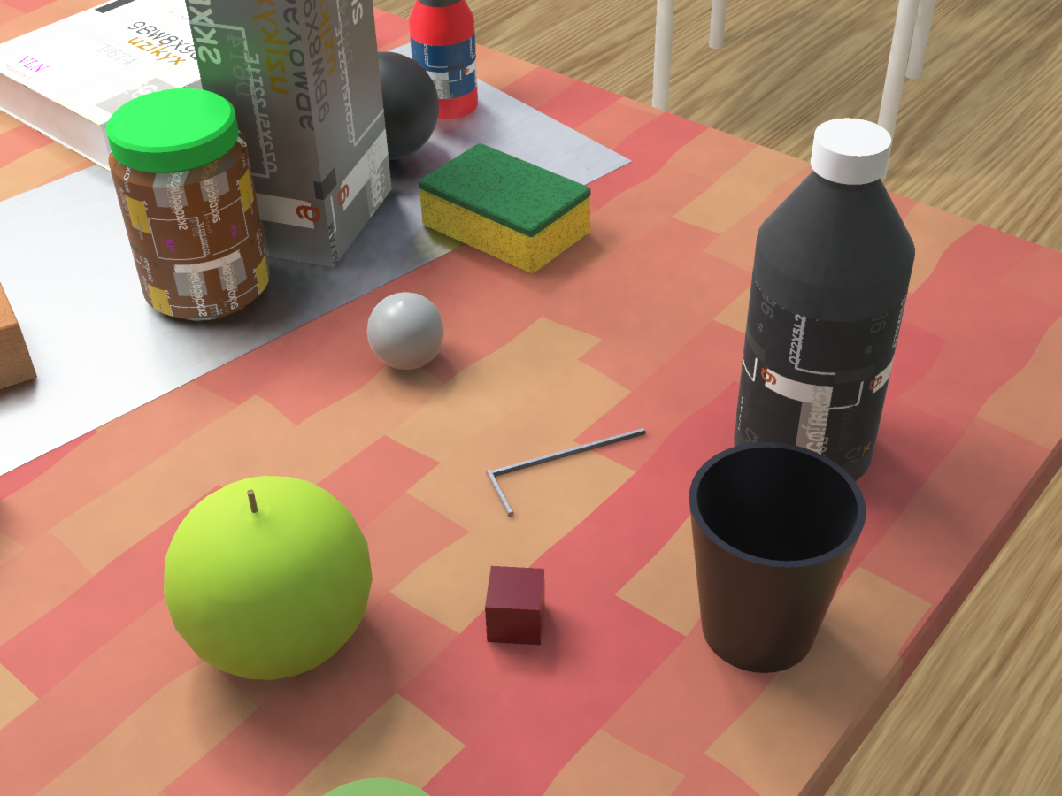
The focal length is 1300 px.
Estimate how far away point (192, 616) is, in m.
0.49
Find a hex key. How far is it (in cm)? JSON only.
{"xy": [549, 458], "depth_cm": 62.3}
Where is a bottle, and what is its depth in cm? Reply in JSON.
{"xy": [827, 303], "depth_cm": 53.5}
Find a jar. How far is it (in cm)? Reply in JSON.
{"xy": [188, 202], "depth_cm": 65.8}
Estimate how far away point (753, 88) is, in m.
2.41
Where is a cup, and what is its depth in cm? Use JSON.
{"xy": [776, 524], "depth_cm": 54.0}
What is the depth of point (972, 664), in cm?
141.3
